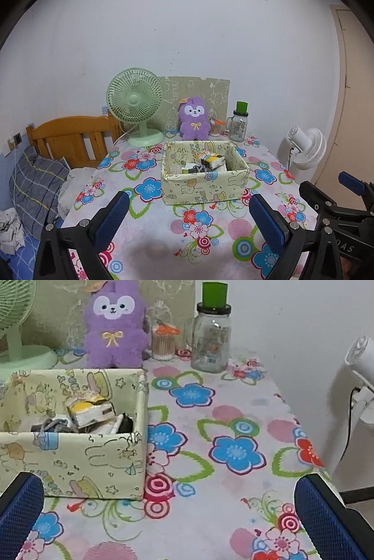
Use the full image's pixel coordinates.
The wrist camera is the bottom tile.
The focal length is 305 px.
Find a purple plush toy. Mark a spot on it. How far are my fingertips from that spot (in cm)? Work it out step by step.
Where the fingertips would meet: at (171, 472), depth ≈ 12.9 cm
Purple plush toy: at (115, 325), depth ≈ 63.0 cm
Ahead = object depth - fingertip depth = 63.0 - 12.9 = 50.1 cm
Right of the fingertips ≈ -11.3 cm
Down from the fingertips ≈ -17.1 cm
Straight-line distance = √(ahead² + right² + down²) = √(50.1² + (-11.3)² + (-17.1)²) = 54.1 cm
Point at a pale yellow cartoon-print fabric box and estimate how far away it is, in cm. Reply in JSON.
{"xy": [67, 461], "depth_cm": 30.1}
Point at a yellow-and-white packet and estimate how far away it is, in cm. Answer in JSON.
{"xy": [92, 412], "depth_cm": 35.6}
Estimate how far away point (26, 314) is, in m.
0.549
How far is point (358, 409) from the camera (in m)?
0.709
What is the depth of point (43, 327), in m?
0.747
